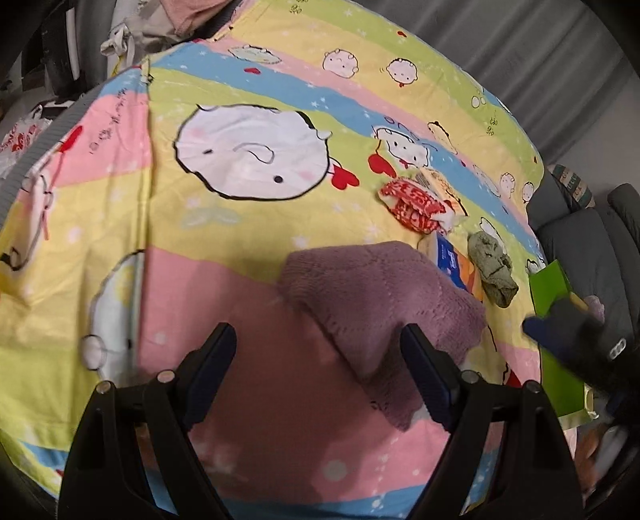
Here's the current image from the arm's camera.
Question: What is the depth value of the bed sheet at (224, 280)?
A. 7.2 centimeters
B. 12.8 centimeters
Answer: B. 12.8 centimeters

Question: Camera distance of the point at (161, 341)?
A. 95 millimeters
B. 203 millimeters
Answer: A. 95 millimeters

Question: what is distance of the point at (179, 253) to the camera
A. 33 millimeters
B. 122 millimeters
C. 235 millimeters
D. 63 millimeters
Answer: B. 122 millimeters

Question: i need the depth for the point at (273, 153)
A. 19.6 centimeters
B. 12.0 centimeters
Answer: A. 19.6 centimeters

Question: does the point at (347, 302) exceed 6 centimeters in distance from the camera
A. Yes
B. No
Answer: A. Yes

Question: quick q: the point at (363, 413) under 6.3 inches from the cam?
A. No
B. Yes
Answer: B. Yes

